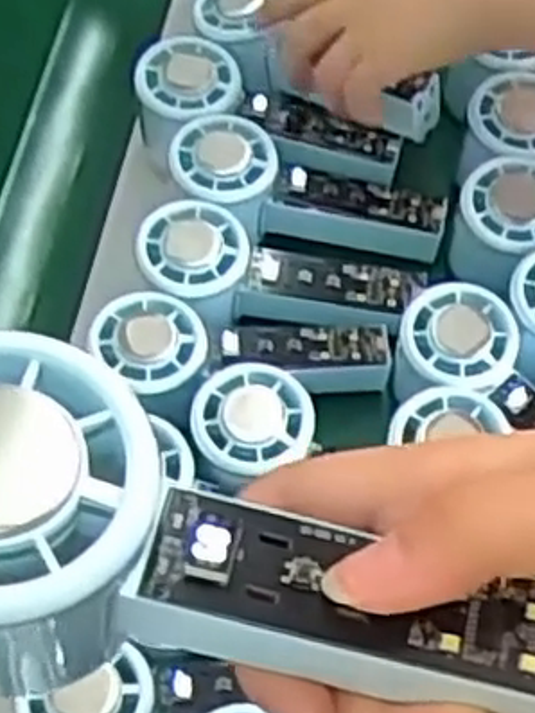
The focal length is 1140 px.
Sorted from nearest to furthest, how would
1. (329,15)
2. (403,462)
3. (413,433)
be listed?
(403,462)
(413,433)
(329,15)

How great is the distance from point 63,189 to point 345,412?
22.0 cm

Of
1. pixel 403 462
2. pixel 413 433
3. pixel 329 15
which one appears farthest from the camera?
pixel 329 15

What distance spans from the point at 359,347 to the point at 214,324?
0.07 m

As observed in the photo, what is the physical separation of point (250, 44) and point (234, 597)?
1.606ft

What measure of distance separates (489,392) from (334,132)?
0.19 metres

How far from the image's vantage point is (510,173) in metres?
0.60

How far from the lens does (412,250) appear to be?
2.078ft

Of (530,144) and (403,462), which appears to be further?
(530,144)

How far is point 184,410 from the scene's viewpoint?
0.56m

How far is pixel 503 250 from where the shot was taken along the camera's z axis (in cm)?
59.0

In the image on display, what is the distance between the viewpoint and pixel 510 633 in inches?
8.63

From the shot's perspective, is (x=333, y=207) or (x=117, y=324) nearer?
(x=117, y=324)

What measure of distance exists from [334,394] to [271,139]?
14.4 centimetres

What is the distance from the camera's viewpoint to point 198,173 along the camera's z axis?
0.61 m

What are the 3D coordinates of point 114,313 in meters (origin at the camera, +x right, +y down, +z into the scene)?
(-0.075, -0.020, 0.569)

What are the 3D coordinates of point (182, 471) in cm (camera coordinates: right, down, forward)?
(-4.0, 5.4, 53.2)

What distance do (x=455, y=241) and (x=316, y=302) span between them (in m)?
0.09

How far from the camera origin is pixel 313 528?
22.6 cm

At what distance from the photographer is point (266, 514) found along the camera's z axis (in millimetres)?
227

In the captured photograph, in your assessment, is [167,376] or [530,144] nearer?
[167,376]

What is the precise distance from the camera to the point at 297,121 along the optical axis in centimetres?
65.6

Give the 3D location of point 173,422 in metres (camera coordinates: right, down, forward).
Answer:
(-0.045, 0.032, 0.549)
